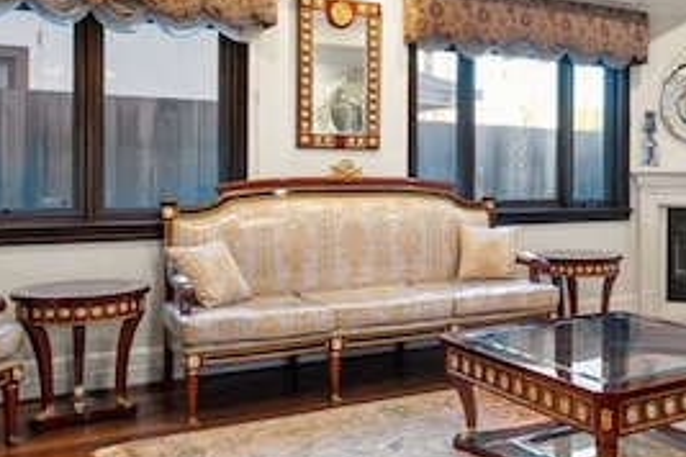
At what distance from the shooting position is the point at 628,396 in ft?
8.70

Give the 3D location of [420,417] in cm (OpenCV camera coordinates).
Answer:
(40, 93, 401)

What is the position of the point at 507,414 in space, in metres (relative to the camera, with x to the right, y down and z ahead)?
(0.82, 0.92, 3.94)

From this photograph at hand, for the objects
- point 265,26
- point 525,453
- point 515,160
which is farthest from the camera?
point 515,160

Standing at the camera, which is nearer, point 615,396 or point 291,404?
point 615,396

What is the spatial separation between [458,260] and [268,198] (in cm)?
128

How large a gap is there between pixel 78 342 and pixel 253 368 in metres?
1.26

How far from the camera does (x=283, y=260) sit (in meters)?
4.86

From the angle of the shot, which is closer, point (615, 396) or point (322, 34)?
point (615, 396)

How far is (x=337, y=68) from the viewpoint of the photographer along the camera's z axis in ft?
17.2

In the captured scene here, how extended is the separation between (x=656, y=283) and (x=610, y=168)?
1.00 metres

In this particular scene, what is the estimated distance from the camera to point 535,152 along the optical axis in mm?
6031

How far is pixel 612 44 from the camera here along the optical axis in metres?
5.87

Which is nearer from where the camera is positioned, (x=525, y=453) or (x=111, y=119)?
(x=525, y=453)

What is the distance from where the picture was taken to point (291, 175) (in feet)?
16.9

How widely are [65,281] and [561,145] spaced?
11.7 ft

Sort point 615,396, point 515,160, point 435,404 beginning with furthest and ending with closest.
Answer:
point 515,160
point 435,404
point 615,396

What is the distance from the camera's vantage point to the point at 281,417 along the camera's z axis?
13.6 ft

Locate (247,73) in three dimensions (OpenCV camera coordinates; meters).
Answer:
(-0.56, -0.96, 5.05)

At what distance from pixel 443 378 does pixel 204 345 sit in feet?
4.79

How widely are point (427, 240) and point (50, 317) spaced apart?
2220 mm

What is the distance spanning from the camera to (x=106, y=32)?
4.83m

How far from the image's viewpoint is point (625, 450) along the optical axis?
10.6 feet
